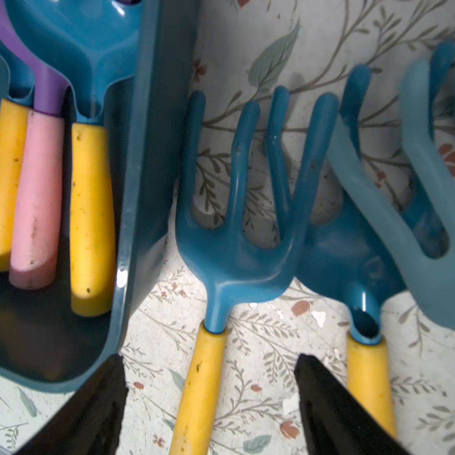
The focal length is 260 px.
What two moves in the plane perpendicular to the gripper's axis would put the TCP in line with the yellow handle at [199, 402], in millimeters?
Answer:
left 10 millimeters, down 69 millimeters
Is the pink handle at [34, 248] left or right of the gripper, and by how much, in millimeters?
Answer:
left 110 millimeters
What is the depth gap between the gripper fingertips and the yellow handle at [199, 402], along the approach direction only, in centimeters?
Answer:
2.9 centimeters
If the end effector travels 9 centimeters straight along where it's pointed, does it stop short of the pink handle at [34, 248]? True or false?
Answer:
false
